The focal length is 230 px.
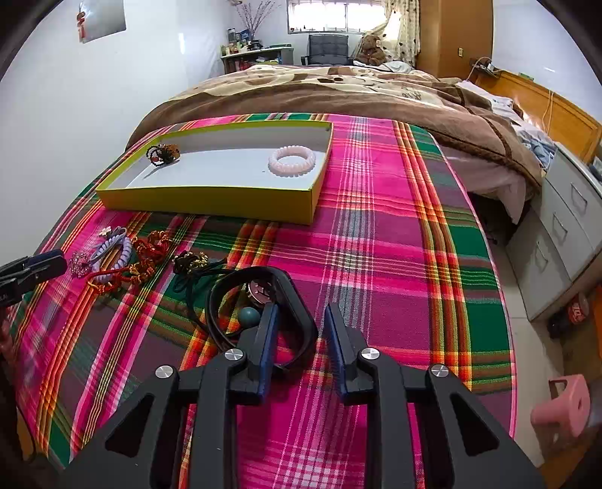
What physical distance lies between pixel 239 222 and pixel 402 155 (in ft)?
0.71

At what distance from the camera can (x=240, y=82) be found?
2.547 ft

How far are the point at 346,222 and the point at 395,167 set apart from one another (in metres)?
0.12

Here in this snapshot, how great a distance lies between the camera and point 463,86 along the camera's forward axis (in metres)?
1.05

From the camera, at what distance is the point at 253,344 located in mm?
86

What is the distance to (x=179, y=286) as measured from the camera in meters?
0.15

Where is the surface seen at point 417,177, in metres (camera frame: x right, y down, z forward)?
(0.130, -0.082, 0.222)

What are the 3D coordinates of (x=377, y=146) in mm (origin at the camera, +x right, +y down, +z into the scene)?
(104, -139, 270)

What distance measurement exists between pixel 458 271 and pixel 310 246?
11.5cm

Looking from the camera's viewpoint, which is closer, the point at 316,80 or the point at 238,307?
the point at 238,307

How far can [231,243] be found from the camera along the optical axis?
0.17 meters

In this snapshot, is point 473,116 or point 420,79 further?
point 420,79

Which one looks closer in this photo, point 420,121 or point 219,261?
point 219,261

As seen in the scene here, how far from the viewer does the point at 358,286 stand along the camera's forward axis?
5.67 inches

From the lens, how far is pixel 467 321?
11.9 centimetres

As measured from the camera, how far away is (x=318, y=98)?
0.65m

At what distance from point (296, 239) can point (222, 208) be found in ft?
0.23

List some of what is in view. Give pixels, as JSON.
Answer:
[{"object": "black watch band", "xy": [294, 301]}]
